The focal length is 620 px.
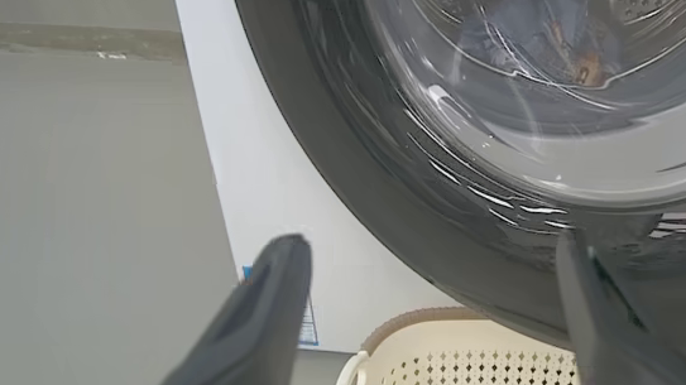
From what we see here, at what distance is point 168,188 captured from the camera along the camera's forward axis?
947mm

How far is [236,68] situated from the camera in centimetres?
48.5

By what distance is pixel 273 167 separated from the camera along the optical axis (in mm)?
536

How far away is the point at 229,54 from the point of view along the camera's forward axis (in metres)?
0.480

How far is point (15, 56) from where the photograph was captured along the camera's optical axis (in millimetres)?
1329

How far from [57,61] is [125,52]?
0.489 ft

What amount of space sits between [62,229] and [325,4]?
62.7 centimetres

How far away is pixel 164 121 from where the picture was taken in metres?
1.090

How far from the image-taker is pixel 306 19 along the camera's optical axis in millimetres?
416

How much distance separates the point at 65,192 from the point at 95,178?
0.149 feet

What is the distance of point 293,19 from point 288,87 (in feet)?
0.166

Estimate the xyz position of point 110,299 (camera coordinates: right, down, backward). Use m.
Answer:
(-0.269, 0.124, -0.788)

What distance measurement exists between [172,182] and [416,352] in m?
0.525

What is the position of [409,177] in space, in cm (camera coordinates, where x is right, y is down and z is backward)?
(4.8, -1.1, -44.9)

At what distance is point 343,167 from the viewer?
46.0 centimetres

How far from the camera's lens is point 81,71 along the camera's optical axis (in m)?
1.254

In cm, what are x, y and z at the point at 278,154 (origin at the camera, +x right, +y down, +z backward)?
(-5.3, -3.2, -52.6)
